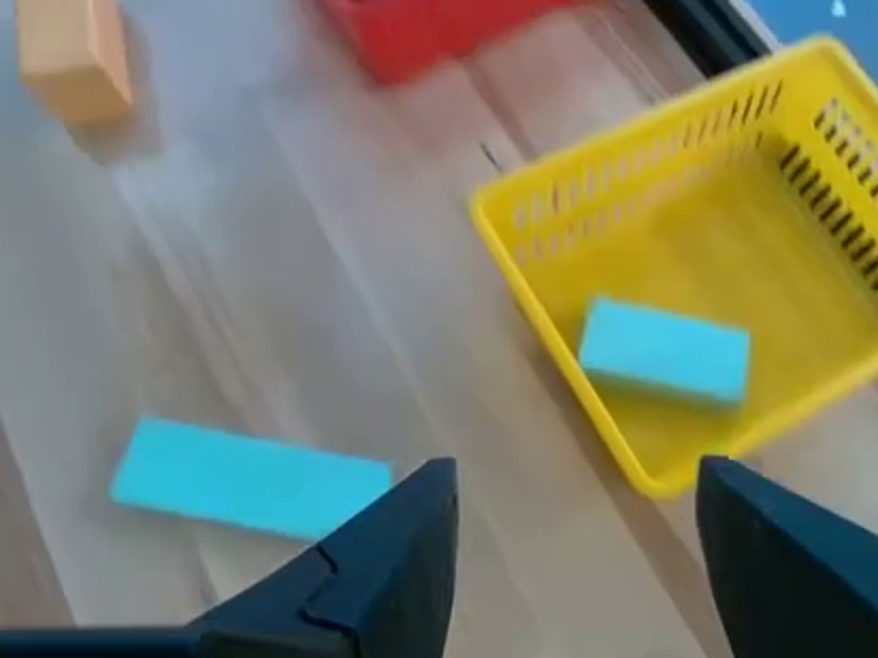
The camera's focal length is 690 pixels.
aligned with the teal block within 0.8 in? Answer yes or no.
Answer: no
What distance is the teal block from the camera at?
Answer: 9.8 in
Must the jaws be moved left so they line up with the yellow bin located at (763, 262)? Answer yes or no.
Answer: no
